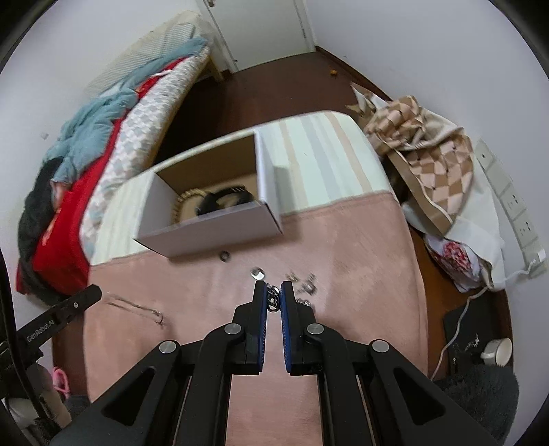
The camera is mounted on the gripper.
pixel (268,265) further from lens than pixel (385,279)
(Y/N)
Y
Ranking pixel (117,302) and the pink cloth near (360,274) by distance from the camera, which comes out farther?
Pixel (117,302)
Which of these two is further from the camera: pixel (392,396), pixel (221,285)?
Pixel (221,285)
I need to know if pixel (416,357) is closer than 10 inches to the camera. (Y/N)
Y
